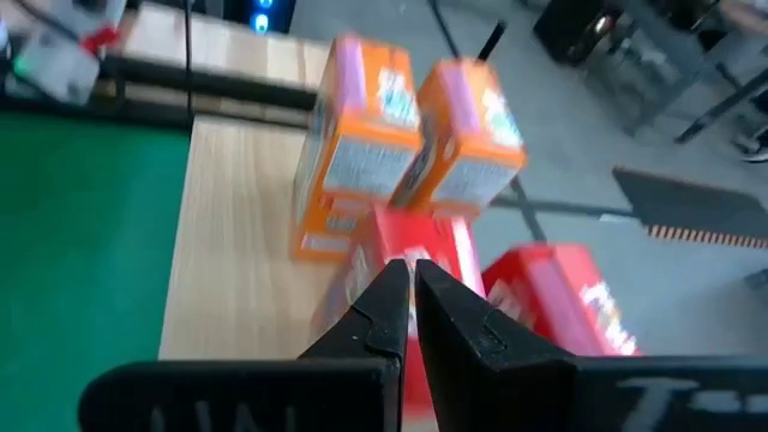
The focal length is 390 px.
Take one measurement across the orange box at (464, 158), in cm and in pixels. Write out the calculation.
True span ~ 8.9 cm
Endpoints: (452, 211), (486, 64)
Span in pixels = sqrt((486 - 452)**2 + (211 - 64)**2) = 151 px
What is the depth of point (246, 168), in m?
0.28
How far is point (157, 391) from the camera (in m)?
0.03
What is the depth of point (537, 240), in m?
1.68
